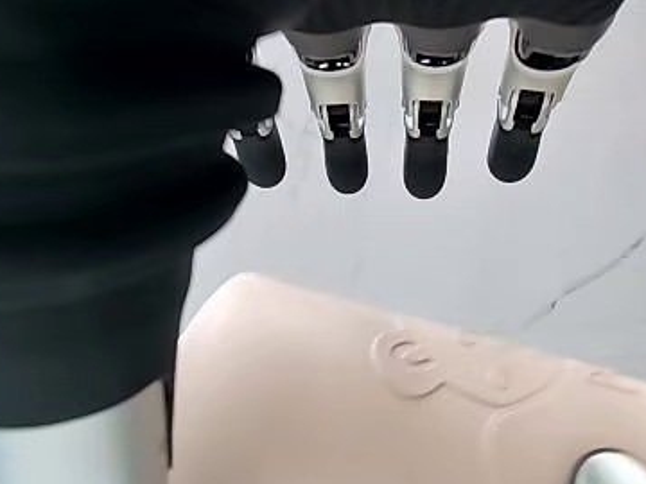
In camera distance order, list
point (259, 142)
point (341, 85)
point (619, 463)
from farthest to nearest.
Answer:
point (259, 142), point (341, 85), point (619, 463)

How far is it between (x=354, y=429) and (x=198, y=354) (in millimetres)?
40

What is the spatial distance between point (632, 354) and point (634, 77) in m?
0.464

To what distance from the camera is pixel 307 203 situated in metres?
0.927

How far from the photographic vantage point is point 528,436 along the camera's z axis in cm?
11.0

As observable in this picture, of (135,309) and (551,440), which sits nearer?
(135,309)

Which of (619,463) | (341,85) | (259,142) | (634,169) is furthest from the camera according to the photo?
(634,169)

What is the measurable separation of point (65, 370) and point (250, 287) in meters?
0.078

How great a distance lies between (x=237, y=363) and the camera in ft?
0.418

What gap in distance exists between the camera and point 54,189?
54mm

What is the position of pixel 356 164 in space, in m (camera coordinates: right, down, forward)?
(0.012, -0.027, 0.199)

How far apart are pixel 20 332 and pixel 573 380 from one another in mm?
102

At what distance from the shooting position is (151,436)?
0.079 m

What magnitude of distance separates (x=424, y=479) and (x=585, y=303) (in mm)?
850

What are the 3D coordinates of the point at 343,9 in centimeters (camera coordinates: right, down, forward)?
(0.3, -3.6, 8.9)

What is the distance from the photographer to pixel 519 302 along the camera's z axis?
90.2 centimetres

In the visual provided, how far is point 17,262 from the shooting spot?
55mm

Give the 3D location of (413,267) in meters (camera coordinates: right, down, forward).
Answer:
(0.152, 0.045, 0.932)

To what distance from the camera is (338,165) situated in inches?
7.84

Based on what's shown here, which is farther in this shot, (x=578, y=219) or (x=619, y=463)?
(x=578, y=219)

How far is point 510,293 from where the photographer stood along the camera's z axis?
2.944 feet

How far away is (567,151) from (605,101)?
0.079 m
